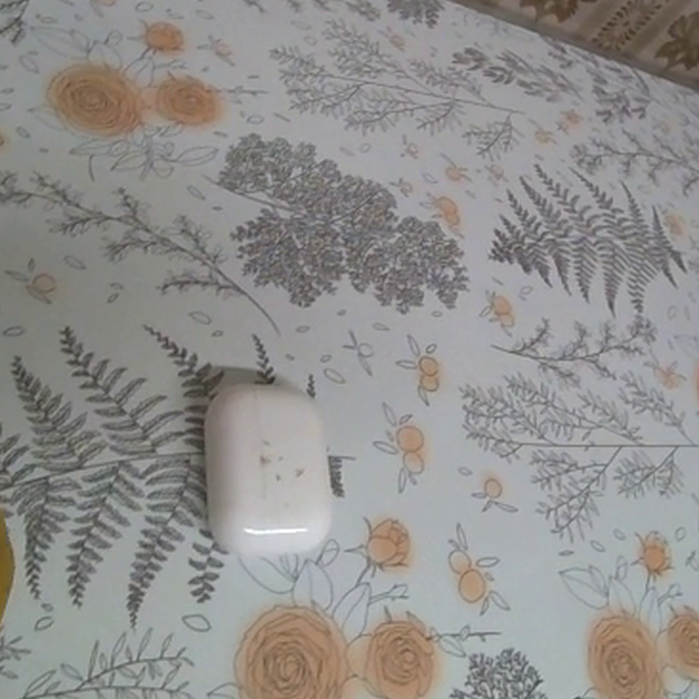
I need the width of the white rounded-square case.
4.3 centimeters
What is the distance between the camera and the white rounded-square case?
25.4 centimeters
